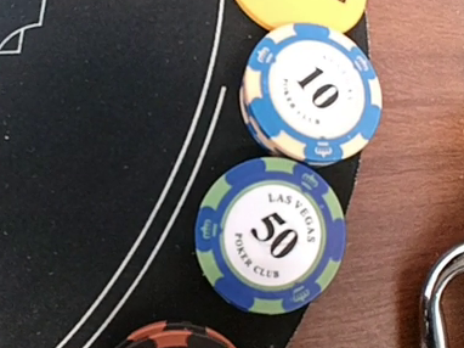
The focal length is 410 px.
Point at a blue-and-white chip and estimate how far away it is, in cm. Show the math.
Location: (270, 223)
Endpoints: (270, 157), (270, 313)
Size in the image = 313 - 157 = 156 px
Real size ≈ 3.9 cm
Distance = focal length · real size / size in the image = 410 · 3.9 / 156 = 10.2 cm
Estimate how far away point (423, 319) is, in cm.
10.1
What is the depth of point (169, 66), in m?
0.119
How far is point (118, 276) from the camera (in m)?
0.106
